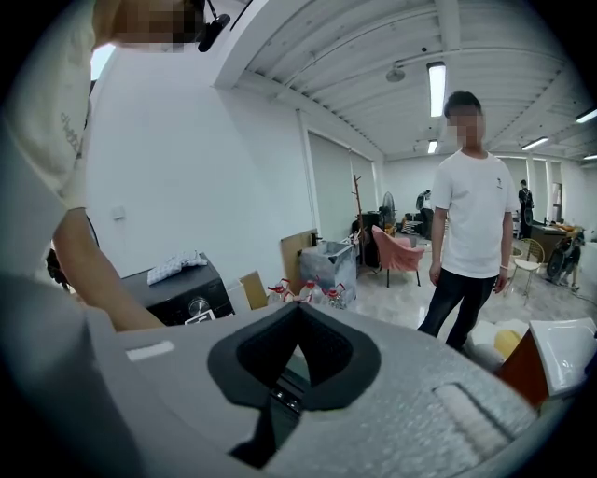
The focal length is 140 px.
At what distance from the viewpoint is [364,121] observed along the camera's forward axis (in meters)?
2.15

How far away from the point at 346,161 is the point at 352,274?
7.896 ft

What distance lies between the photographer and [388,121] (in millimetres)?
2049

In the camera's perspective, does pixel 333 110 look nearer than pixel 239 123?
No

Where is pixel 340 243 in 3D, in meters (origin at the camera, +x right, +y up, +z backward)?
(0.523, -0.086, -1.735)

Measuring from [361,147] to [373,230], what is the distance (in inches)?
93.05

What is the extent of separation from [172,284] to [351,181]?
3315 millimetres

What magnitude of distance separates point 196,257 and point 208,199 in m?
0.60

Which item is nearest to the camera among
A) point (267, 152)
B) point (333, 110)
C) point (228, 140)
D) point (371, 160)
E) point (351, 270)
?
point (228, 140)

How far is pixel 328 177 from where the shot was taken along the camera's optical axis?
91.79 inches

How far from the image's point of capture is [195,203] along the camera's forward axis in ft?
3.02

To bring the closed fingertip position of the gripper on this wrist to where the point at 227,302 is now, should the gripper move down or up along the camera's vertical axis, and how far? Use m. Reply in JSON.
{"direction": "down", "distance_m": 0.169}

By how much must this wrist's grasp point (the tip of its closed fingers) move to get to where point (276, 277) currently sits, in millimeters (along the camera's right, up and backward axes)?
(-241, -399, -1392)

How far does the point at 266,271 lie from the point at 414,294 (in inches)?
76.81

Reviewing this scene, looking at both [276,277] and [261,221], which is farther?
[276,277]

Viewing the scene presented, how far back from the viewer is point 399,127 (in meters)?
2.18

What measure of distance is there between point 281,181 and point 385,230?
2.77 metres

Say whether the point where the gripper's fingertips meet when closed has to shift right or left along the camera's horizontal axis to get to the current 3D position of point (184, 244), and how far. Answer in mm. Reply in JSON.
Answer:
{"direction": "left", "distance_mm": 849}

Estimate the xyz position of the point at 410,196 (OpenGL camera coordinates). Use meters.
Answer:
(3.763, 1.344, -3.955)

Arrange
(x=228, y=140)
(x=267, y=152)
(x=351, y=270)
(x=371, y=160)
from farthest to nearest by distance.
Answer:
(x=371, y=160) > (x=351, y=270) > (x=267, y=152) > (x=228, y=140)

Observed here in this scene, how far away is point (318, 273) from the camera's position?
4.841 ft

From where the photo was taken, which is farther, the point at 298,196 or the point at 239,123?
the point at 298,196

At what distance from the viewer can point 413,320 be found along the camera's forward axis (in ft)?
3.73

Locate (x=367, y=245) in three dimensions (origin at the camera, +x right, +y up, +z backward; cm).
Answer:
(113.9, -14.7, -224.3)

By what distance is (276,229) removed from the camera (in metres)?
1.46

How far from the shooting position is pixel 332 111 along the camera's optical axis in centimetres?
186.3

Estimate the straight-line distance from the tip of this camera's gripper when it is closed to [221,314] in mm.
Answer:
440
